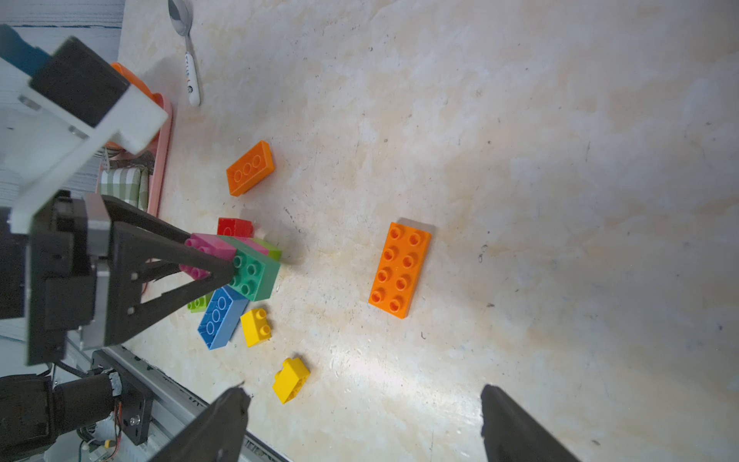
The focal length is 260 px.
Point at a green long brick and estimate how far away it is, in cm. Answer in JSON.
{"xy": [258, 270], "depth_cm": 20.1}
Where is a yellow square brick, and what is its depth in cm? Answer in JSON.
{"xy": [291, 377], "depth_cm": 23.2}
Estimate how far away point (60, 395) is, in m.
0.332
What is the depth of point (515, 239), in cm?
16.8
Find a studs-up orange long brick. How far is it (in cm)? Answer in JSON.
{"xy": [406, 244], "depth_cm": 19.3}
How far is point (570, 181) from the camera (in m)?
0.157
